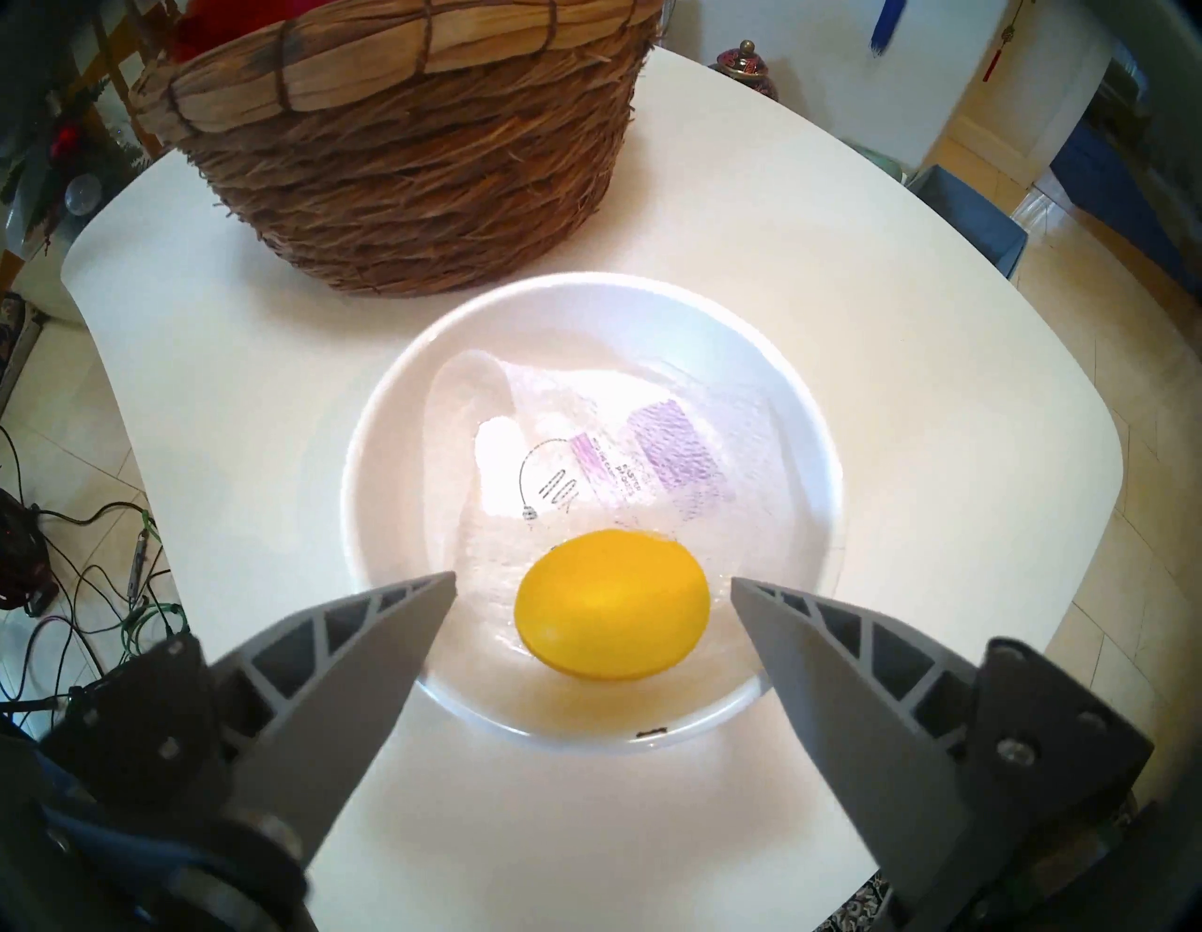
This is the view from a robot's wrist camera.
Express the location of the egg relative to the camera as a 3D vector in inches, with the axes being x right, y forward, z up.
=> (0.2, 4.1, -1.3)
